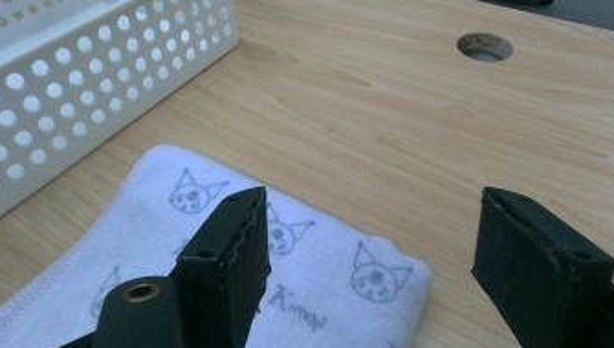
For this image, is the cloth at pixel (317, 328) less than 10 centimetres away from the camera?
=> no
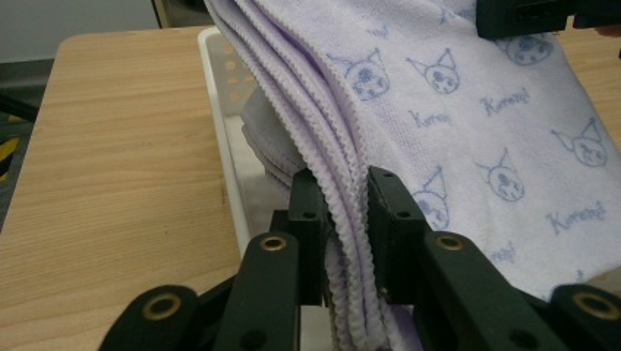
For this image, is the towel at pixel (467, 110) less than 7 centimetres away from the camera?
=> no
